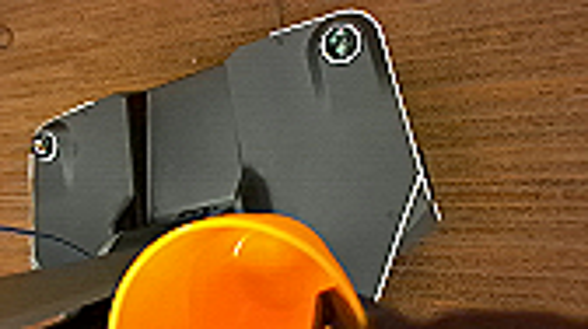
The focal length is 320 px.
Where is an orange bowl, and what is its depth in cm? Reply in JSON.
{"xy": [236, 274], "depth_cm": 16.3}
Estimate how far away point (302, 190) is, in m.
0.42
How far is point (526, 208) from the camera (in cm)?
54.7
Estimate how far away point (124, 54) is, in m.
0.79
